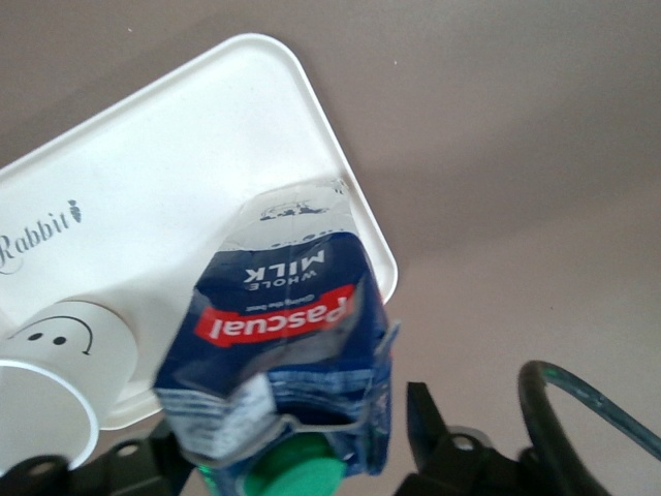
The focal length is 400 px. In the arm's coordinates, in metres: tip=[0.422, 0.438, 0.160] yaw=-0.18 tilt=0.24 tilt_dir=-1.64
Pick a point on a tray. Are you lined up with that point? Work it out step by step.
Tray: at (116, 212)
Where the gripper would land: (311, 257)
Gap right in the picture ≈ -0.140 m
Gap up in the picture ≈ 0.041 m
Picture right, in the arm's axes = (cos(yaw), sin(yaw)) = (cos(-0.18), sin(-0.18)) = (0.984, -0.179)
Picture up, in the arm's axes = (-sin(yaw), cos(yaw)) = (0.179, 0.984)
Move = gap right × picture right + gap up × picture up = -0.140 × (0.984, -0.179) + 0.041 × (0.179, 0.984) = (-0.130, 0.065) m
New position = tip + move = (0.422, 0.438) + (-0.130, 0.065) = (0.292, 0.503) m
Distance to move = √((-0.130)² + 0.065²) = 0.145 m
Lined up (within 0.02 m)? 0.145 ≥ 0.02, so no
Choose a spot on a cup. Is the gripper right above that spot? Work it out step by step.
Cup: at (67, 364)
Where the gripper would land: (311, 257)
Gap right in the picture ≈ -0.152 m
Gap up in the picture ≈ -0.037 m
Picture right, in the arm's axes = (cos(yaw), sin(yaw)) = (cos(-0.18), sin(-0.18)) = (0.984, -0.179)
Picture up, in the arm's axes = (-sin(yaw), cos(yaw)) = (0.179, 0.984)
Move = gap right × picture right + gap up × picture up = -0.152 × (0.984, -0.179) + (-0.037) × (0.179, 0.984) = (-0.156, -0.009) m
New position = tip + move = (0.422, 0.438) + (-0.156, -0.009) = (0.266, 0.429) m
Distance to move = √((-0.156)² + (-0.009)²) = 0.156 m
Lined up (within 0.02 m)? 0.156 ≥ 0.02, so no
